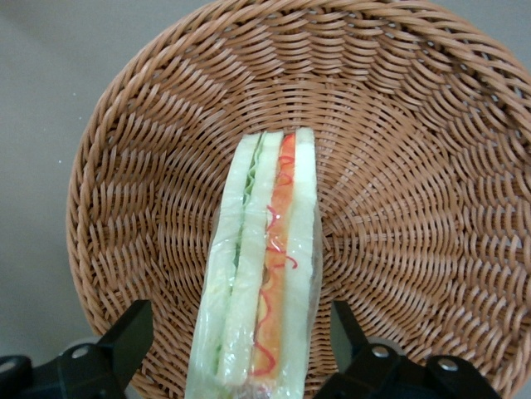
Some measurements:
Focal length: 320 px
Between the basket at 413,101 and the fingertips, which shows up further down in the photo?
the fingertips
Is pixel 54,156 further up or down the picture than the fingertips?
up
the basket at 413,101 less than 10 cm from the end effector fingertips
no
